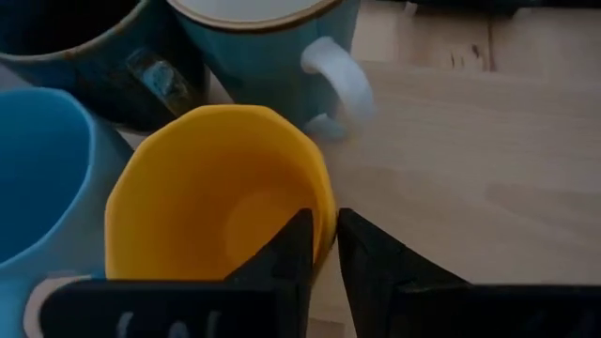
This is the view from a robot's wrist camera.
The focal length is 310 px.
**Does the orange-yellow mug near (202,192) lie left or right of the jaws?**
left

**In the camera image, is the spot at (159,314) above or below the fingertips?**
below

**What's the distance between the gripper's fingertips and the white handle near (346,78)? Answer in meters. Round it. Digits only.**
0.06

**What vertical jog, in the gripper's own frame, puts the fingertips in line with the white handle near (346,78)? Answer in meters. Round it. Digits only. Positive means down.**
-0.05

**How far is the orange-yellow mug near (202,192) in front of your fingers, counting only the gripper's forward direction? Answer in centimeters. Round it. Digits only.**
3

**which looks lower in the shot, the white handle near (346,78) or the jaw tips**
the jaw tips

